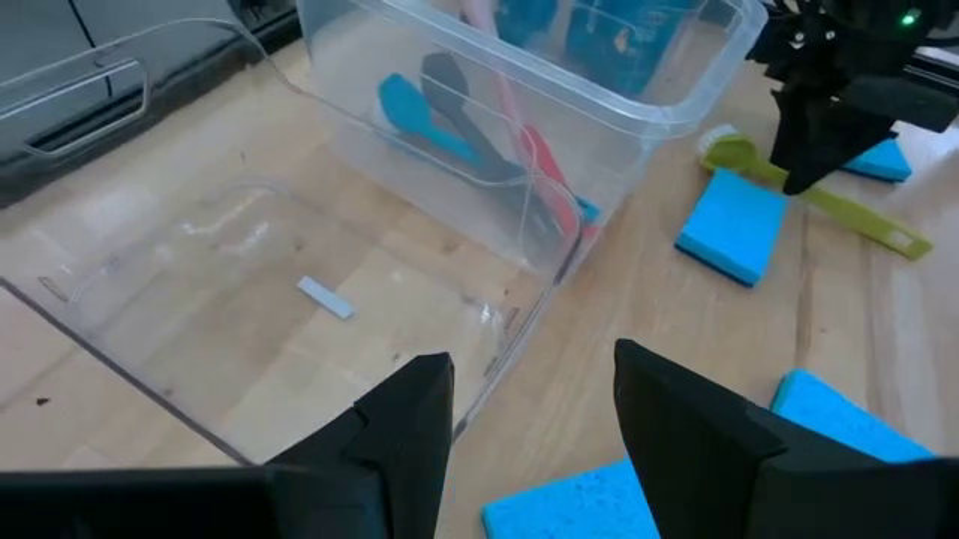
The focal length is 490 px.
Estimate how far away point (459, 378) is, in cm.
27.3
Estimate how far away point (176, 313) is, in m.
0.272
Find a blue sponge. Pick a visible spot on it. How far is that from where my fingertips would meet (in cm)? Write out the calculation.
Where the fingertips would meet: pixel (528, 359), depth: about 11.0 cm
Blue sponge: pixel (730, 231), depth: about 36.0 cm
Forward = object depth - fingertip depth = 36.0 - 11.0 = 25.0 cm
Right of the fingertips: about 17.4 cm
Down from the fingertips: about -5.1 cm
Distance = sqrt(forward^2 + right^2 + down^2) = sqrt(25.0^2 + 17.4^2 + (-5.1)^2) = 30.9 cm
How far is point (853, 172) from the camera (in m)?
0.459
